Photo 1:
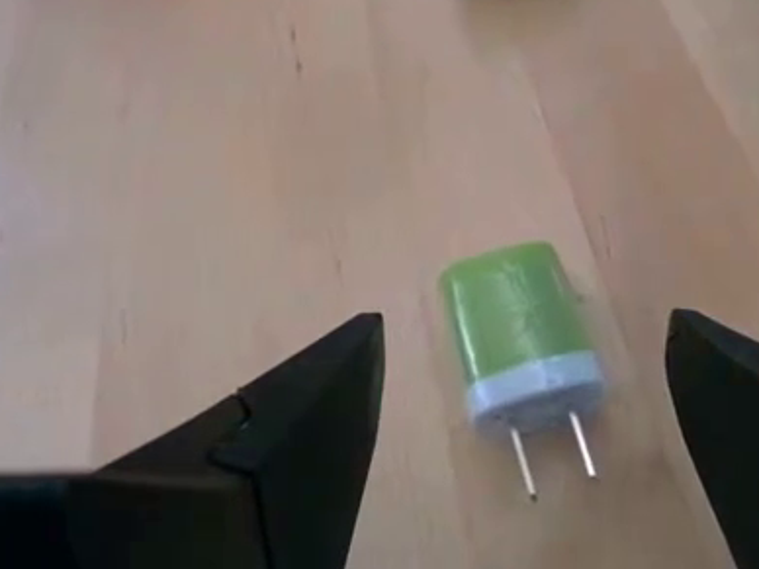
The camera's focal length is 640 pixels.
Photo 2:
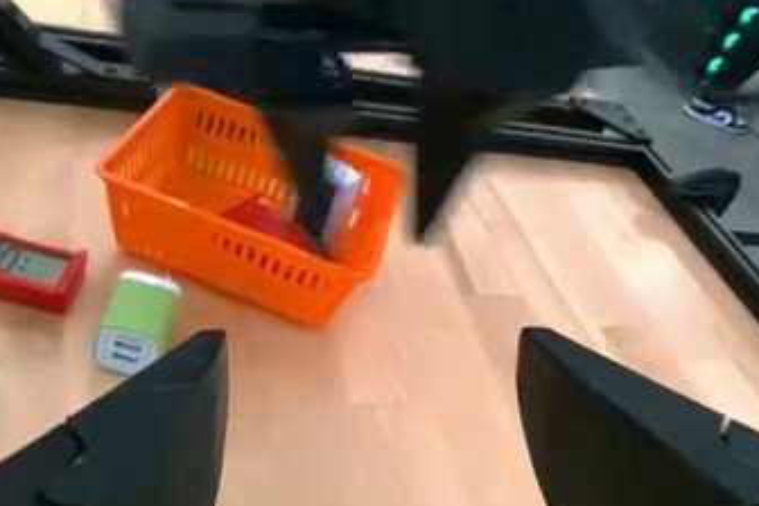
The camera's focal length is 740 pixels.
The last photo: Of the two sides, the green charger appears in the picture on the left.
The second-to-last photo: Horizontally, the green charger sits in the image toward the right.
